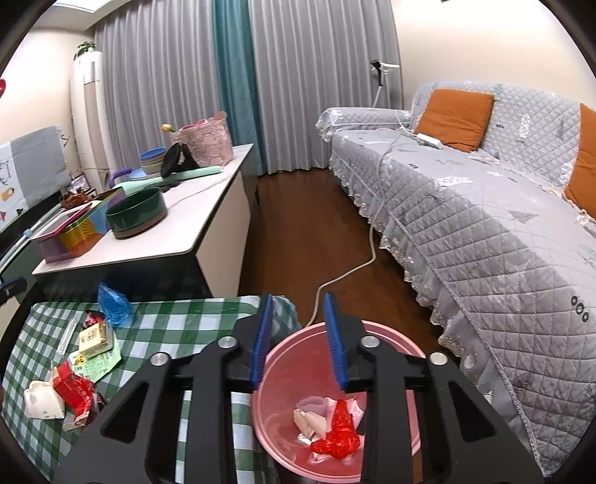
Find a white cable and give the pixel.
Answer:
(355, 269)

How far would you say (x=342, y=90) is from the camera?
174.1 cm

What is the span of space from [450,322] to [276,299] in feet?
1.422

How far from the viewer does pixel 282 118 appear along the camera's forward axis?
1.847m

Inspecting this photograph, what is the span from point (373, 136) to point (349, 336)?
4.149 feet

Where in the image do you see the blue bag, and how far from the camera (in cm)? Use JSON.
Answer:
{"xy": [114, 300], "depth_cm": 29.2}

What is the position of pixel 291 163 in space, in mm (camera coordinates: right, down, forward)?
(-64, -776, 2095)

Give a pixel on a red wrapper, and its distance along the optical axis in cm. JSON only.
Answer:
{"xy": [337, 434], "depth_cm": 33.9}

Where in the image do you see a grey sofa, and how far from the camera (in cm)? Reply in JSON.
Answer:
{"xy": [484, 209], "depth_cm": 33.7}

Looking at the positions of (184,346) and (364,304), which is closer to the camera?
(184,346)

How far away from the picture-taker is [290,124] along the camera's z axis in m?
1.884

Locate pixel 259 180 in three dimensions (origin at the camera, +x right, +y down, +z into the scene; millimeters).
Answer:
(-343, -576, 1998)

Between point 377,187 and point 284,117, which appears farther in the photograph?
point 284,117

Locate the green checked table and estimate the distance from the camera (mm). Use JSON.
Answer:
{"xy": [175, 320], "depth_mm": 317}

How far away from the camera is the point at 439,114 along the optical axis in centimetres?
97.0

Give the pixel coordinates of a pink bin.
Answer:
(380, 335)

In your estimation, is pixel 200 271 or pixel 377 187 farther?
pixel 377 187

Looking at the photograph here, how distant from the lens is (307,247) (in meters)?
1.045

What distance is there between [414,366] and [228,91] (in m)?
2.174

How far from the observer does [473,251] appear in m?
0.370

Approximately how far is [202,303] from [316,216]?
39.89 inches

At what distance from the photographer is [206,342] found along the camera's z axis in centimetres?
28.5

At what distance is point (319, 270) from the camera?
0.901 metres
